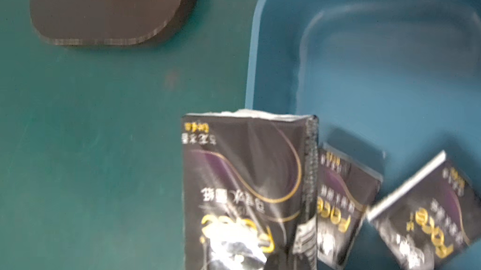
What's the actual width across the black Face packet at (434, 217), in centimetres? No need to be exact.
6
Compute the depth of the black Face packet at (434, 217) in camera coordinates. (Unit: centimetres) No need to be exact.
19
